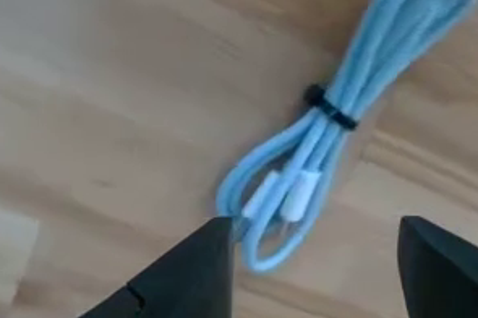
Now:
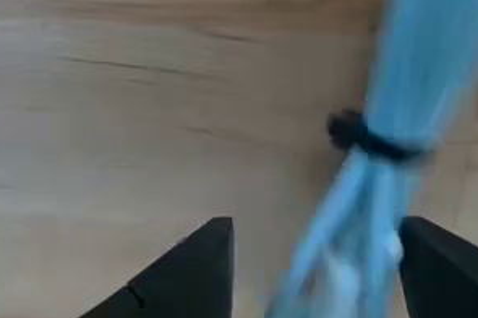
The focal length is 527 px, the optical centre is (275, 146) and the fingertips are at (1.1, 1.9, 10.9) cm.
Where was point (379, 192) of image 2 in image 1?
[314, 146]
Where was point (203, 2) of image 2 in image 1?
[252, 3]
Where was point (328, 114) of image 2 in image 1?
[299, 87]
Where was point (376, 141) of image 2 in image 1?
[330, 108]
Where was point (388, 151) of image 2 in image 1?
[334, 116]
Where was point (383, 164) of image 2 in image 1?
[328, 123]
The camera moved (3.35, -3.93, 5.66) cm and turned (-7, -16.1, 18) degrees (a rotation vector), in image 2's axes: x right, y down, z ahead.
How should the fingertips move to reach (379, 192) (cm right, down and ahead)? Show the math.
Match in image 1: (314, 146)
Lens distortion: small
Corrected for the turn = (314, 146) rotated by (7, 16.1, -18) degrees = (456, 43)
Shift in y = 43 - 192 = -149 px
Pixels from centre = 43 - 146 = -103 px
Depth = (focal length * move down - pixels from centre * move ahead) / shift = (527 * (-3.93) - (-103) * 5.66) / (-149) = (-2071.11 - (-582.98)) / (-149) = -1488.13 / (-149) = 10.0 cm
Right of the camera = (x - centre x) * depth / focal length = (379 - 275) * 10.0 / 527 = 2.0 cm
Down from the camera = (y - centre y) * depth / focal length = (192 - 146) * 10.0 / 527 = 0.9 cm
From the fingertips = (right, down, depth) - fingertips = (2.0, 0.9, 10.0) - (1.1, 1.9, 10.9) = (0.9, -1.0, -0.9) cm
Between the fingers? maybe
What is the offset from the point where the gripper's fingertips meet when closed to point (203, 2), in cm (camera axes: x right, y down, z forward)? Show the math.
Match in image 1: (252, 3)
Lens distortion: small
Corrected for the turn = (252, 3) rotated by (7, 16.1, -18) degrees = (345, -80)
Shift in x = 345 - 203 = 142 px
Pixels from centre = 345 - 275 = 70 px
Depth = (focal length * move right - pixels from centre * move ahead) / shift = (527 * 3.35 - 70 * 5.66) / 142 = (1765.45 - 396.2) / 142 = 1369.25 / 142 = 9.6 cm
Right of the camera = (x - centre x) * depth / focal length = (203 - 275) * 9.6 / 527 = -1.3 cm
Down from the camera = (y - centre y) * depth / focal length = (2 - 146) * 9.6 / 527 = -2.6 cm
From the fingertips = (right, down, depth) - fingertips = (-1.3, -2.6, 9.6) - (1.1, 1.9, 10.9) = (-2.4, -4.5, -1.3) cm
Between the fingers? no
